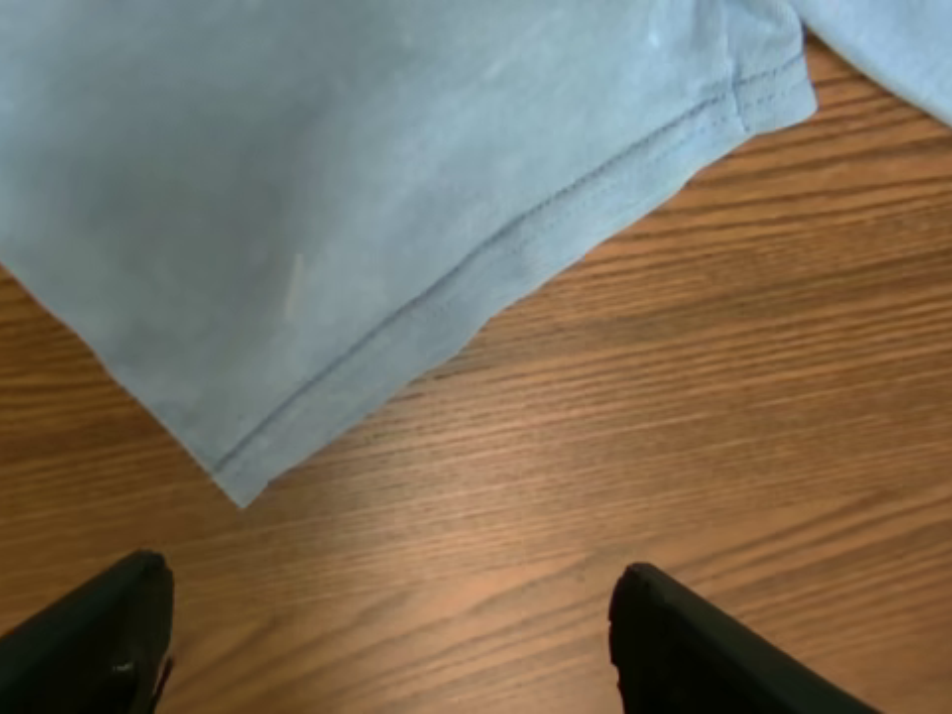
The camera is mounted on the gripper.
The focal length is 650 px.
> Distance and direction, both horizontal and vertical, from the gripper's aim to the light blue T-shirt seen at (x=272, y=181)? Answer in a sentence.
Centering the claw on the light blue T-shirt means moving it 0.032 metres to the left and 0.040 metres up.
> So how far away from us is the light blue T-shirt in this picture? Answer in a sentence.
The depth of the light blue T-shirt is 0.169 metres.
